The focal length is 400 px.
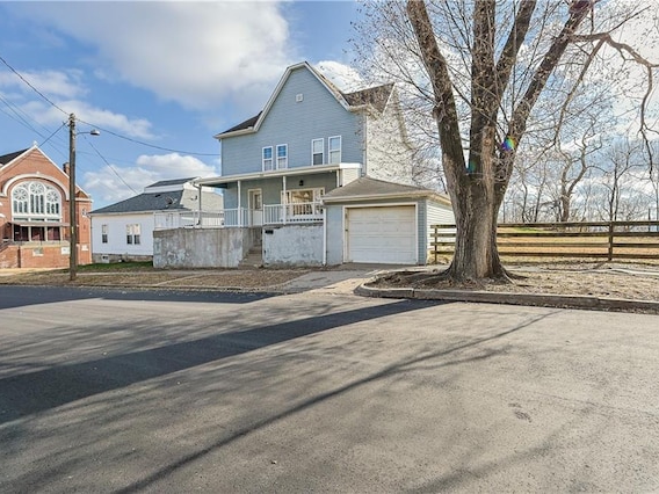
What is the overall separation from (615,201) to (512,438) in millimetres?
43553

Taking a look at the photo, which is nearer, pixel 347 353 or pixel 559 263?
pixel 347 353

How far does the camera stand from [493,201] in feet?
31.6

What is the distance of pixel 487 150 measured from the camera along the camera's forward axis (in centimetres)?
919

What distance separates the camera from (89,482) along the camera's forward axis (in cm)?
247

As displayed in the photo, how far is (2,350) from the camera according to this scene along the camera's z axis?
583 cm

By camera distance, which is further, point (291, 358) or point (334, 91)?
point (334, 91)

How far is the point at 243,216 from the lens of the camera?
20417 millimetres

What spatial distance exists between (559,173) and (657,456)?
13.0m

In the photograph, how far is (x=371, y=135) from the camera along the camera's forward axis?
19.3 m

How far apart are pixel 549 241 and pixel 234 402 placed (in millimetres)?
14540

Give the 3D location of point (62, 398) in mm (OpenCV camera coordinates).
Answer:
(-2564, 1451, 3867)

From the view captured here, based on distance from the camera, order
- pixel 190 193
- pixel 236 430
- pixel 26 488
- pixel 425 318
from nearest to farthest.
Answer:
pixel 26 488
pixel 236 430
pixel 425 318
pixel 190 193

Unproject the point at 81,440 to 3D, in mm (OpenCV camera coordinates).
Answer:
(-1853, 1445, 3017)

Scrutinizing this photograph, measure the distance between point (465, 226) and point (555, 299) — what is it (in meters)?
2.67

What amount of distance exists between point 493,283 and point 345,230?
8267mm

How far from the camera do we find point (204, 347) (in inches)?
215

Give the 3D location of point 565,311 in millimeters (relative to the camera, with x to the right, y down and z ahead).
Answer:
(4118, 1122, 6980)

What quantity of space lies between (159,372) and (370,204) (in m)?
12.4

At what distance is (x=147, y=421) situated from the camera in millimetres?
3280

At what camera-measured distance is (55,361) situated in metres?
5.13

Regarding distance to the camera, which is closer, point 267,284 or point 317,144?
point 267,284

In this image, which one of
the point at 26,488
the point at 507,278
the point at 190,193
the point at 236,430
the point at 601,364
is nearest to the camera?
the point at 26,488
